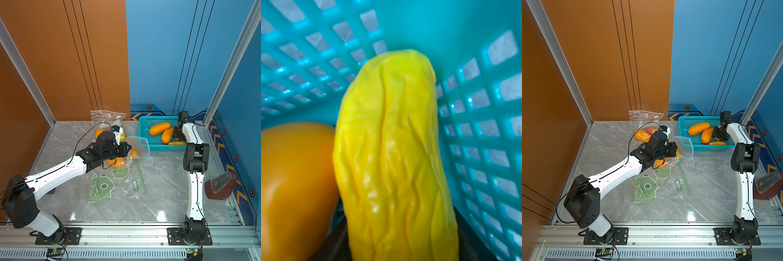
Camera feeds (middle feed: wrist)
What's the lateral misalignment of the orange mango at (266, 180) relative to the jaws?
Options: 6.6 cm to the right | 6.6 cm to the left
6.6 cm to the left
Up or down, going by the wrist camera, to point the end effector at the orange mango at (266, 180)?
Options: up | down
up
